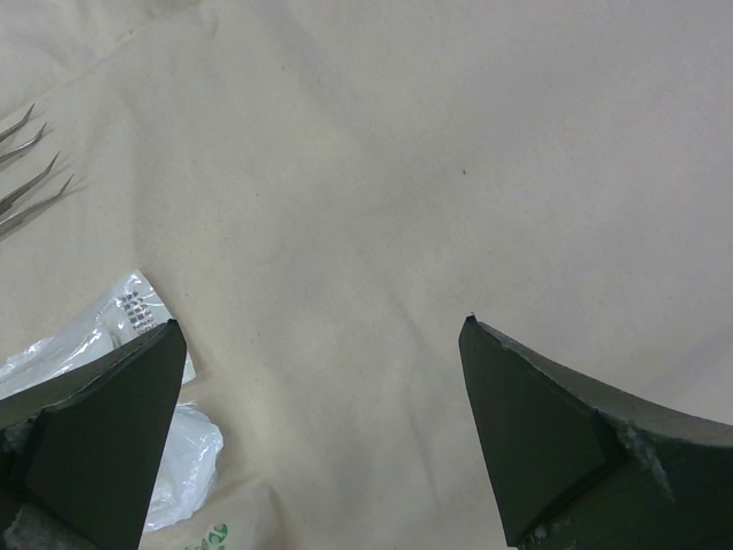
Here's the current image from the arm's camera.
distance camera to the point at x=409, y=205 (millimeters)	251
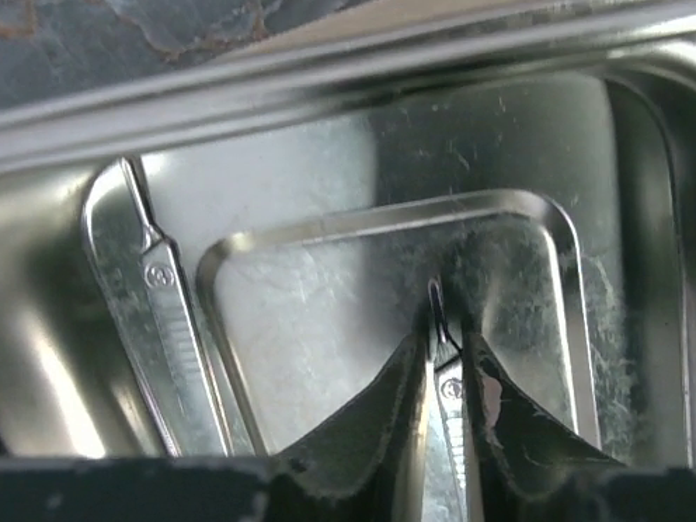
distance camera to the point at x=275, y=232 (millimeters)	157
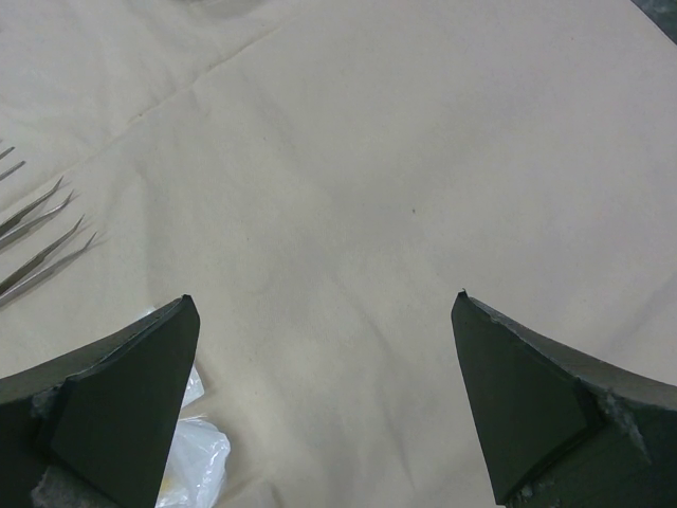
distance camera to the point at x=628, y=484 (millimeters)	64
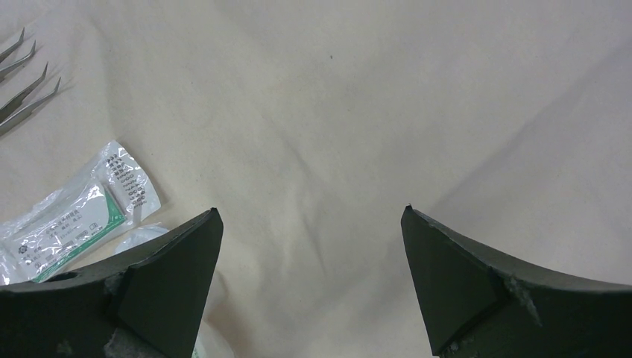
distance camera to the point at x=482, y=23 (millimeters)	250
